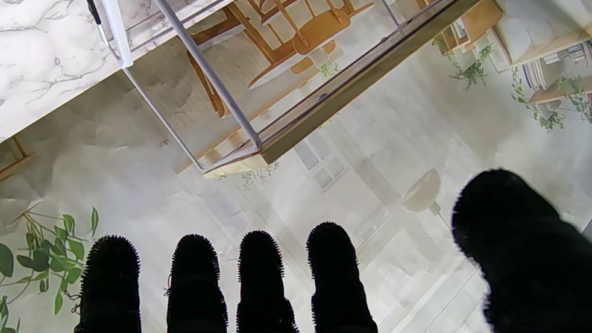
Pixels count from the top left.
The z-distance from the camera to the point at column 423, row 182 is 83.3 centimeters.
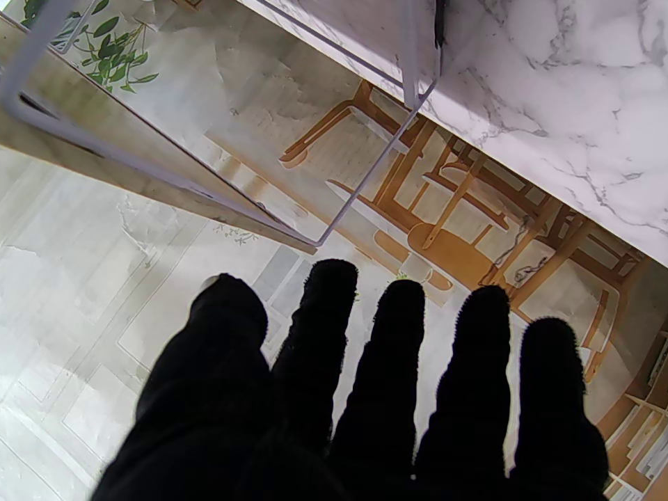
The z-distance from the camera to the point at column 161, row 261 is 65.0 centimeters.
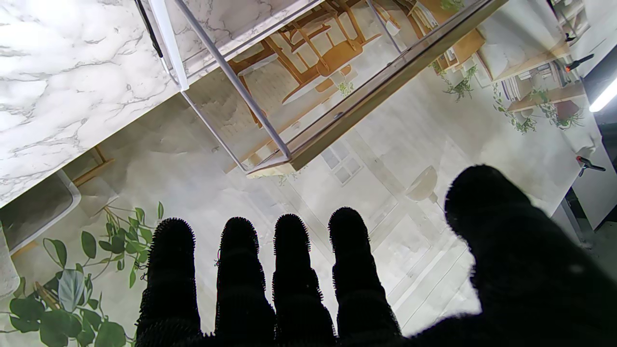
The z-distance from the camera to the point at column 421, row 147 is 83.2 centimeters.
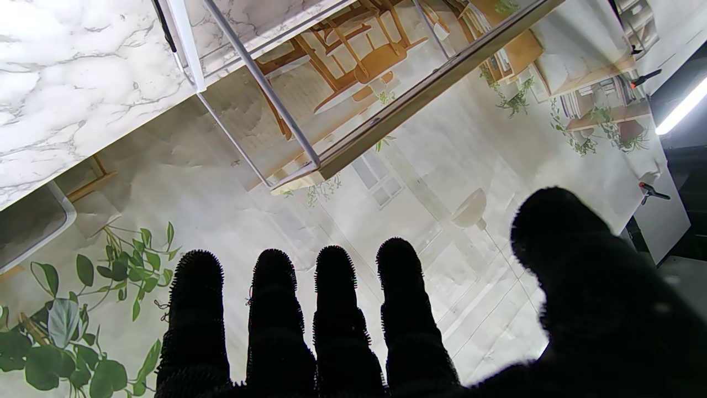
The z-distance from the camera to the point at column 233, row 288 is 60.9 centimeters.
